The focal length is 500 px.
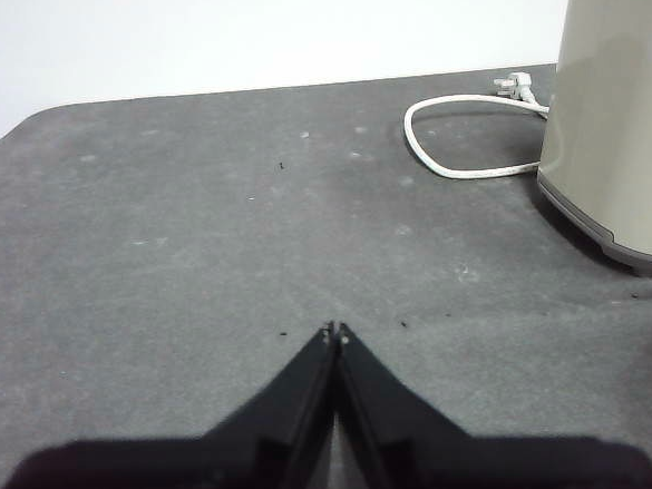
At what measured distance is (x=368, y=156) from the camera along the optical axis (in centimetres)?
51.6

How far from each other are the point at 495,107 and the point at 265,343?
452 millimetres

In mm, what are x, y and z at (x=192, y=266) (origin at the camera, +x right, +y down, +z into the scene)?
(-98, 16, 372)

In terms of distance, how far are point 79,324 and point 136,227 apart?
0.117 m

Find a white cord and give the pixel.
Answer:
(460, 174)

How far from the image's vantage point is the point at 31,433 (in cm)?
25.9

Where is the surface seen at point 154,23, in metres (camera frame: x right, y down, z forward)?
(-0.231, -0.298, 0.687)

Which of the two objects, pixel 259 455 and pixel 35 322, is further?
pixel 35 322

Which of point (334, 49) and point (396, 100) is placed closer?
point (396, 100)

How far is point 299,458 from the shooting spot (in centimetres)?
8.0

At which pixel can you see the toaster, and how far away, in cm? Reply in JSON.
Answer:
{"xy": [622, 115], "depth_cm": 29.2}

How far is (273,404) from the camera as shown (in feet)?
0.292

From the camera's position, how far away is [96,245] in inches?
15.95

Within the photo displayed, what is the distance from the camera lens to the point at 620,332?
290 mm

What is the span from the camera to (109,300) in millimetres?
346

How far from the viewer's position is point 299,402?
8.9 cm

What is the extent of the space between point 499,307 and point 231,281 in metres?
0.179

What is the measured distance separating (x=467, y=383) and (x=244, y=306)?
14.6cm

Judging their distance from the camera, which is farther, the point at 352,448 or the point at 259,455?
the point at 352,448
